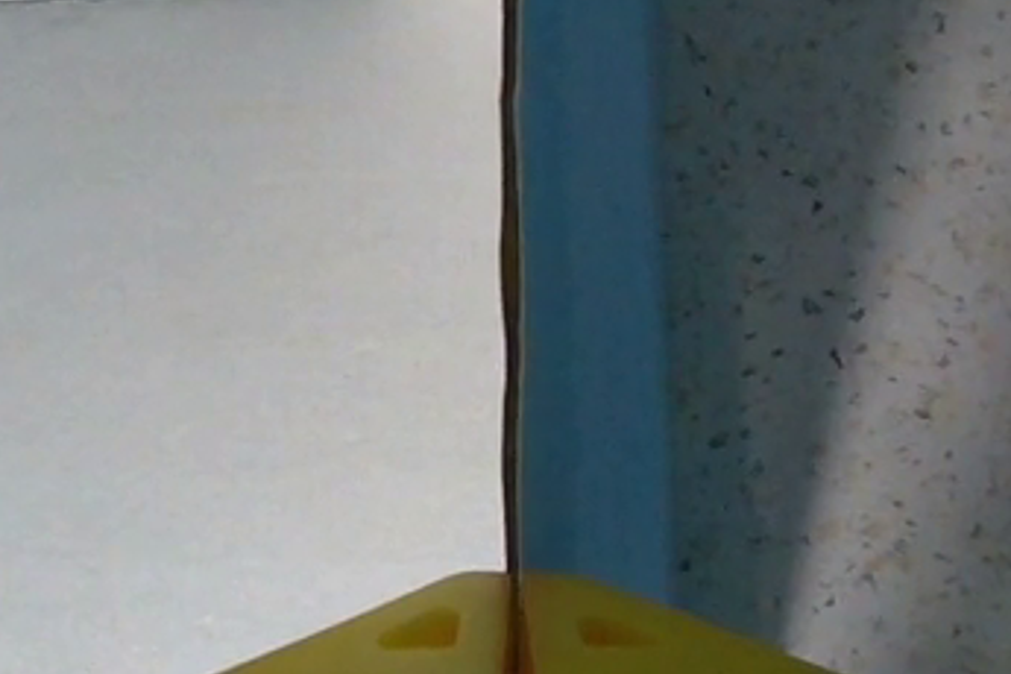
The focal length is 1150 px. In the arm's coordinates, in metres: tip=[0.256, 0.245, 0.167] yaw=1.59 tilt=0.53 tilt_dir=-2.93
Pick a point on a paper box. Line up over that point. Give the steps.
Paper box: at (191, 385)
Spot straight below the gripper: (598, 411)
Gap right in the picture ~ -0.091 m
Gap up in the picture ~ 0.006 m
Picture right, in the arm's axes = (cos(yaw), sin(yaw)) = (cos(1.59), sin(1.59)) = (-0.019, 1.000)
Picture up, in the arm's axes = (-sin(yaw), cos(yaw)) = (-1.000, -0.019)
Move = gap right * picture right + gap up * picture up = -0.091 * (-0.019, 1.000) + 0.006 * (-1.000, -0.019) = (-0.004, -0.091) m
New position = tip + move = (0.256, 0.245) + (-0.004, -0.091) = (0.252, 0.154) m
Distance to move = sqrt((-0.004)**2 + (-0.091)**2) = 0.091 m
Lined up to begin with (within 0.02 m)? 0.091 >= 0.02, so no
